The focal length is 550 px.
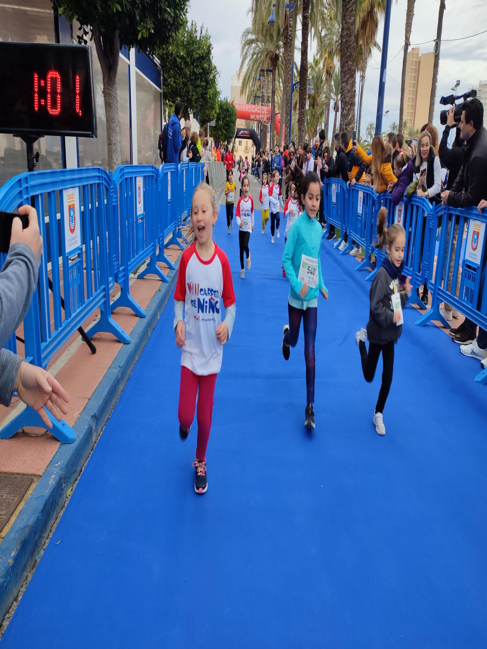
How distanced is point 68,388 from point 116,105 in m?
6.74

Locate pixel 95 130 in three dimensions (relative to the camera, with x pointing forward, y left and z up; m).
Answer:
(5.06, 1.37, 1.79)

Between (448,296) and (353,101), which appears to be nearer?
(448,296)

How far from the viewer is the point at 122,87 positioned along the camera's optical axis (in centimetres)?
1623

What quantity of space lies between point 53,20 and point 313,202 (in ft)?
26.4

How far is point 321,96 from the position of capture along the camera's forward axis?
64312 millimetres

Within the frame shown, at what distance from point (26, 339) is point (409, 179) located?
669 centimetres

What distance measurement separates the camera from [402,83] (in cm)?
3388

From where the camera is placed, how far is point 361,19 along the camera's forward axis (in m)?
32.4

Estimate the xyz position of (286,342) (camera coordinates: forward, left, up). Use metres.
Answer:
(4.95, -0.39, -0.16)

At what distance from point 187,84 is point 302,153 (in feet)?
42.1

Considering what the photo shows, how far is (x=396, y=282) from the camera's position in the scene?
4.13 meters

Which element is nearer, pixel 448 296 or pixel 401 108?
pixel 448 296

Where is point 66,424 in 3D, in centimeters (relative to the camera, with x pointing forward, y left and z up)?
(356, 115, -65)

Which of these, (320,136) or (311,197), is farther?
(320,136)

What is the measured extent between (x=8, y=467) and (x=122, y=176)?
11.7 ft

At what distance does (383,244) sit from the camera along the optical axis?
4211 millimetres

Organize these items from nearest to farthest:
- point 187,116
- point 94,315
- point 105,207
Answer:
1. point 105,207
2. point 94,315
3. point 187,116

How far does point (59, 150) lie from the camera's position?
33.3 feet

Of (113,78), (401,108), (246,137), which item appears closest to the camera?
(113,78)

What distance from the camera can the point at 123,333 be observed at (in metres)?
5.48

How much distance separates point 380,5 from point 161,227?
2833cm

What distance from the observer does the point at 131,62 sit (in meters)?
17.2
